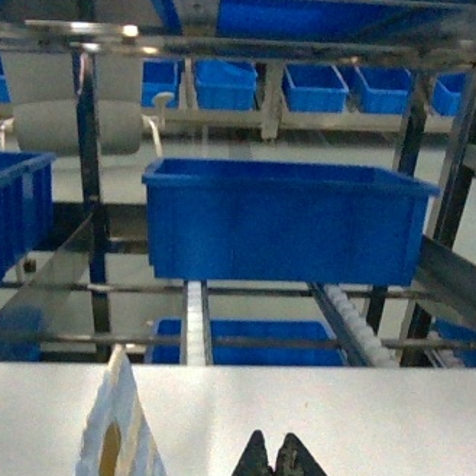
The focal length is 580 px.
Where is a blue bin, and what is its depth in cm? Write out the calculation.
Pixel: (227, 220)
Edge pixels: (148, 217), (421, 225)
Apparent size = sqrt((421 - 148)**2 + (225 - 217)**2) = 273 px
True size ~ 43.5 cm
Distance from the camera = focal length * true size / apparent size = 580 * 43.5 / 273 = 92.4 cm
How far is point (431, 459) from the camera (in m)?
0.456
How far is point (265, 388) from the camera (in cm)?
52.3
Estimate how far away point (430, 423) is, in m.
0.494
